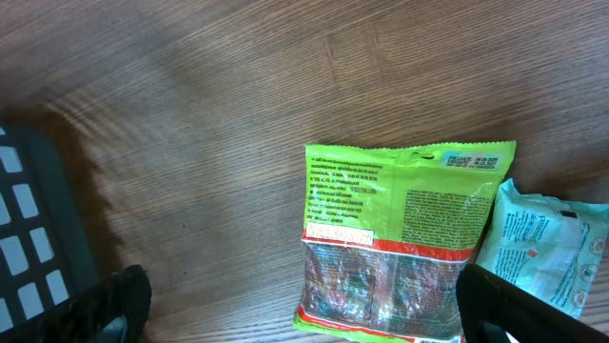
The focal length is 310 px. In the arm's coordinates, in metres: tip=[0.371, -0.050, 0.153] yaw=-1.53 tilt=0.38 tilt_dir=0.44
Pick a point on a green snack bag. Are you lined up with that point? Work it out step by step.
Green snack bag: at (401, 200)
Where the gripper would land: (332, 199)
Gap right in the picture ≈ 0.049 m
Gap up in the picture ≈ 0.002 m
Picture right, in the arm's axes = (cos(yaw), sin(yaw)) = (cos(-1.53), sin(-1.53)) = (0.041, -0.999)
Picture up, in the arm's axes = (-sin(yaw), cos(yaw)) = (0.999, 0.041)
Move = gap right * picture right + gap up * picture up = 0.049 * (0.041, -0.999) + 0.002 * (0.999, 0.041) = (0.004, -0.049) m
Target = tip + move = (0.371, -0.050) + (0.004, -0.049) = (0.375, -0.099) m
Length of the move = sqrt(0.004^2 + (-0.049)^2) = 0.049 m
Lined up (within 0.02 m)? 0.049 >= 0.02, so no
